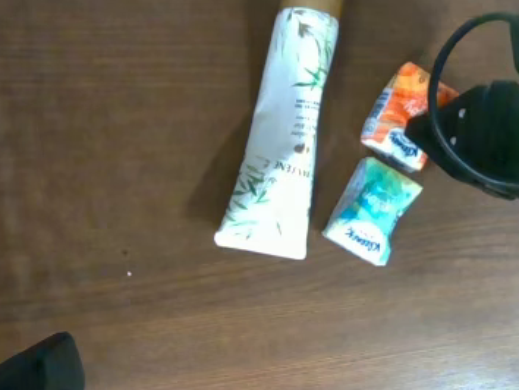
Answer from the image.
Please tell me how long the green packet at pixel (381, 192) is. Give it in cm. 7.3 centimetres.
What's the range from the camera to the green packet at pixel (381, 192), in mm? 366 millimetres.
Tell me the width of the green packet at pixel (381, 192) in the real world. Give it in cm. 4.8 centimetres.
